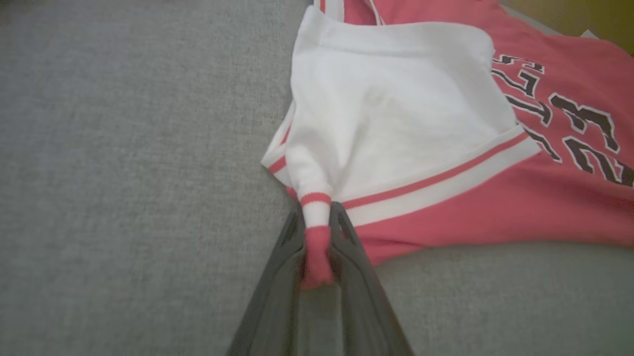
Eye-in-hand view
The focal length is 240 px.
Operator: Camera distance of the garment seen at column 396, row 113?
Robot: 0.125 m
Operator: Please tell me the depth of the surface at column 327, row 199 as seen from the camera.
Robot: 0.094 m
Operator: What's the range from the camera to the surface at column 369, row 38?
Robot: 0.138 m
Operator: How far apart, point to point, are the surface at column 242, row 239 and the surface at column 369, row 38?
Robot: 0.130 m
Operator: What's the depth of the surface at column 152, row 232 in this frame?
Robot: 0.087 m
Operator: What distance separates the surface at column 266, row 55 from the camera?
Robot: 0.129 m
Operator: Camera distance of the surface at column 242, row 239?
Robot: 0.094 m
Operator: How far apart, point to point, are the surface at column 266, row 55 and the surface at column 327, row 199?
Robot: 0.089 m
